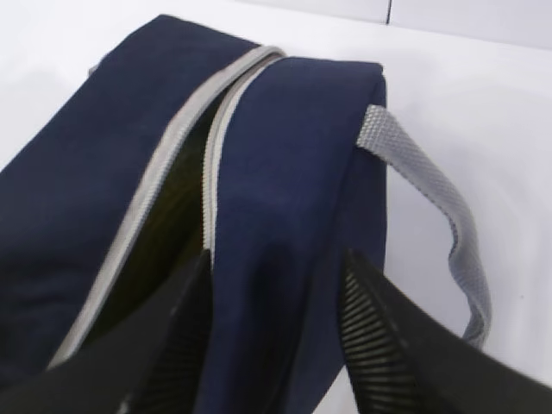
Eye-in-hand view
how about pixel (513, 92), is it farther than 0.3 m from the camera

Yes.

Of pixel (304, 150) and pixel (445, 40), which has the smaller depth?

Of pixel (445, 40) and pixel (304, 150), the one nearer the lens is pixel (304, 150).

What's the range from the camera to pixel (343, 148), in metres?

Pixel (343, 148) sits 0.145 m from the camera.

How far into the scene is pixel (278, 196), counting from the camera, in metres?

Relative to the camera, pixel (278, 196) sits at a depth of 0.139 m.

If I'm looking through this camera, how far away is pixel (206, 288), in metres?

Seen from the camera, pixel (206, 288) lies at a depth of 0.113 m.

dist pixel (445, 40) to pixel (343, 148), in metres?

Going straight from pixel (445, 40) to pixel (343, 148) covers 0.372 m.

